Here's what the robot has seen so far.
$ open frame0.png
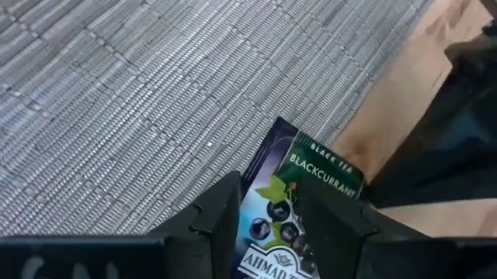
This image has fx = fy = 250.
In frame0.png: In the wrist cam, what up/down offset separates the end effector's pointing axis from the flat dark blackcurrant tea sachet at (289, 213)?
down 9 mm

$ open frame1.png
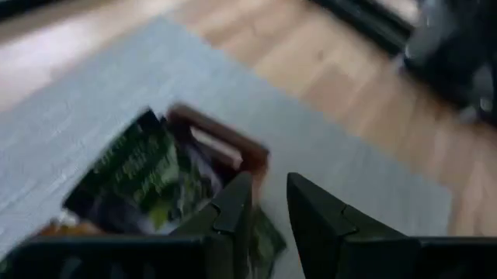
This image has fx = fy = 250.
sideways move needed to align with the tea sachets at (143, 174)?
left 67 mm

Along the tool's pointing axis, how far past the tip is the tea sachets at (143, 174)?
24 mm

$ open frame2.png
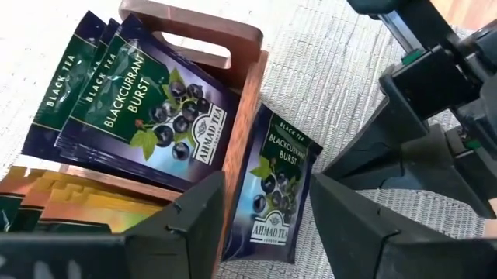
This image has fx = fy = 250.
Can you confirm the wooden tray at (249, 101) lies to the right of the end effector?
no

